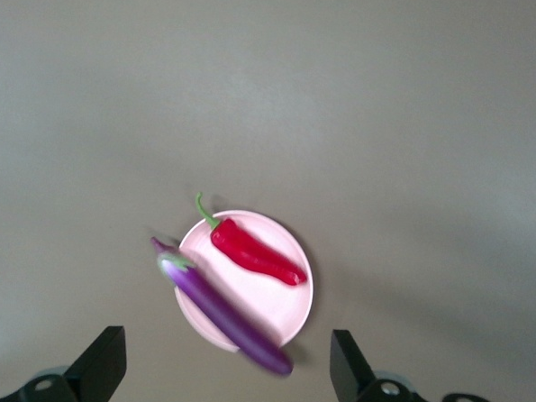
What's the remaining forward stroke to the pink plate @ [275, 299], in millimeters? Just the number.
308

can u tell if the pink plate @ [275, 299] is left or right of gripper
right

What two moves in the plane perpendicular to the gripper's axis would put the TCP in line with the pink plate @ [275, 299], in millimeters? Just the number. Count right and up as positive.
43, -77

